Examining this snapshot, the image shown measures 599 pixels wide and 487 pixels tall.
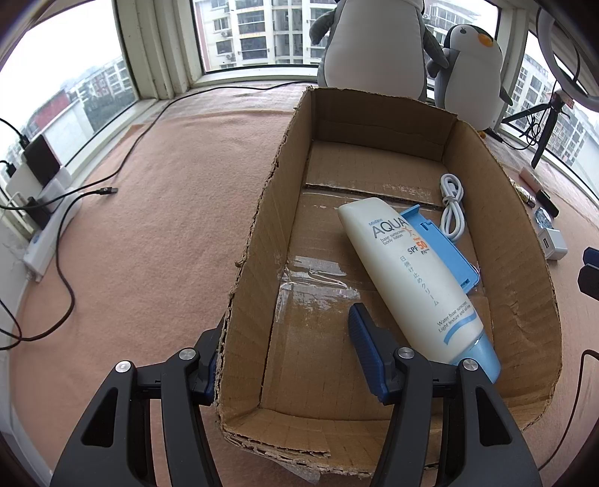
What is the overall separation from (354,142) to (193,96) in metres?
0.35

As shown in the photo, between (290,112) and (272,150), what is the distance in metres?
0.09

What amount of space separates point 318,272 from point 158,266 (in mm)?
125

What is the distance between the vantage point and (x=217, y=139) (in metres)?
0.25

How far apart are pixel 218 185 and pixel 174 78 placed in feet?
1.19

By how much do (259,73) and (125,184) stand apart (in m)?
0.34

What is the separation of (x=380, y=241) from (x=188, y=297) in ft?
0.43

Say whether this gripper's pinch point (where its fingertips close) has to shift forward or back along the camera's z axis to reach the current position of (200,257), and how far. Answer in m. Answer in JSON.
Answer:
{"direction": "forward", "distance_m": 0.035}

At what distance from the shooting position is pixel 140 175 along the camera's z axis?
0.22 meters

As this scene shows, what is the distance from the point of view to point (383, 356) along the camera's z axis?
7.8cm

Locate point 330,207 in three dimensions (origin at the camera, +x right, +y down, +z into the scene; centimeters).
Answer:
(2.7, -3.2, 17.8)

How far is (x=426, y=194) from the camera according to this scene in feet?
0.61

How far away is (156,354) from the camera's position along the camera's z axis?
0.12m

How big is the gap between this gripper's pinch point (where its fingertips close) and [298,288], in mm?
17

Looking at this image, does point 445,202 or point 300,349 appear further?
point 445,202

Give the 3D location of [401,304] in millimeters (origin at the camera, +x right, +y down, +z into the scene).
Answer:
(57, 30, 114)

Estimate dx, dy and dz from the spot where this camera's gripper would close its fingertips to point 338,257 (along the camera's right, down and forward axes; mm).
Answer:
(29, -28, 23)

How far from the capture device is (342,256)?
6.05 inches

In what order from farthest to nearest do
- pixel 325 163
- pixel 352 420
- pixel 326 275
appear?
1. pixel 325 163
2. pixel 326 275
3. pixel 352 420

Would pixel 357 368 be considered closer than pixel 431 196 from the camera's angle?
Yes

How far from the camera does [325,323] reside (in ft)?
0.43

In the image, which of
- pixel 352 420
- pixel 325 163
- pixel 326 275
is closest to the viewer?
pixel 352 420

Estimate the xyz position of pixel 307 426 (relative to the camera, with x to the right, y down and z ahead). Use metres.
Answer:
(0.006, 0.090, 0.091)

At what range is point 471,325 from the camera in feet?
0.30

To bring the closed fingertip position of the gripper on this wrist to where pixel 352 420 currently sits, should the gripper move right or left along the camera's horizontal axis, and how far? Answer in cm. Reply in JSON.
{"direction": "right", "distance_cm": 3.3}

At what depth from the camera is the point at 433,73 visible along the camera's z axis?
23.9cm

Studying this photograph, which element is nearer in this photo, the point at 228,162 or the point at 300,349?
the point at 300,349
